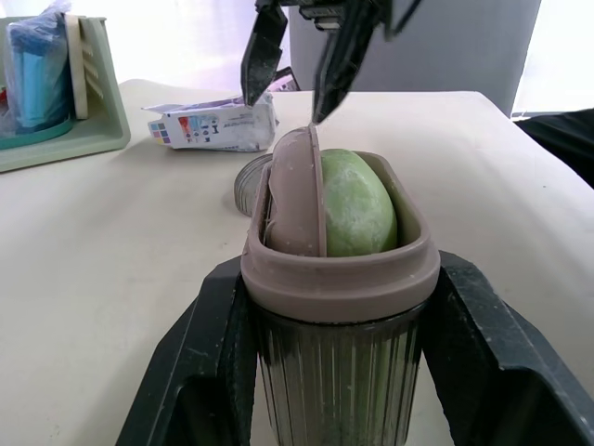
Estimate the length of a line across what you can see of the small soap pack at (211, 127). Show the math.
True size ~ 12.9 cm
Edges: (152, 134), (276, 120)
Apparent size = sqrt((276 - 152)**2 + (134 - 120)**2) = 125 px
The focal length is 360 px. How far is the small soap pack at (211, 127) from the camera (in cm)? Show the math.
Distance from the camera = focal length * true size / apparent size = 360 * 12.9 / 125 = 37.2 cm
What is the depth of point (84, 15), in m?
0.366
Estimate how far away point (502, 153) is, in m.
0.325
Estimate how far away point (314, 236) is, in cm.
7.0
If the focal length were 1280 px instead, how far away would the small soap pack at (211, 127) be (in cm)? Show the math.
Distance from the camera = focal length * true size / apparent size = 1280 * 12.9 / 125 = 132.1 cm
